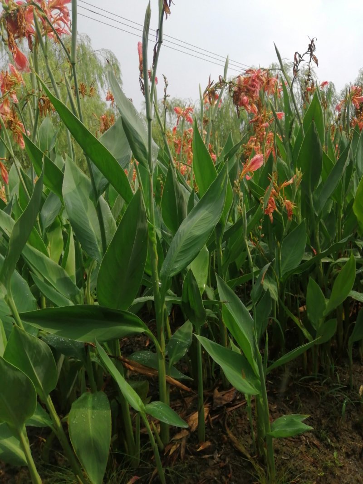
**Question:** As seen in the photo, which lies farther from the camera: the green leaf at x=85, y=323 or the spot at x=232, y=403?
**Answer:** the spot at x=232, y=403

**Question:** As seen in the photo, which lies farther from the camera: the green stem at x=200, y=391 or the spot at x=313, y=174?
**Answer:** the spot at x=313, y=174

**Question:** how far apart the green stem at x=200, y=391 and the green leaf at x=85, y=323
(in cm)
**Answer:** 48.0 centimeters

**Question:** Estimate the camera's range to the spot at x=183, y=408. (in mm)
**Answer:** 2025 millimeters

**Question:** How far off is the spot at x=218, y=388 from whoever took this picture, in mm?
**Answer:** 2105 millimeters

